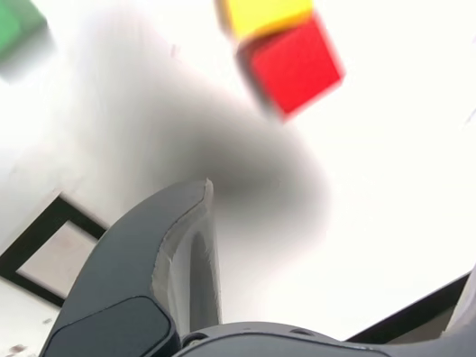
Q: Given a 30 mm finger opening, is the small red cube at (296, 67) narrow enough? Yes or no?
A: No
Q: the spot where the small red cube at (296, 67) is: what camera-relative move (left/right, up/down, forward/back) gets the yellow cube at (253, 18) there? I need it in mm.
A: Right 24 mm / down 18 mm / forward 15 mm
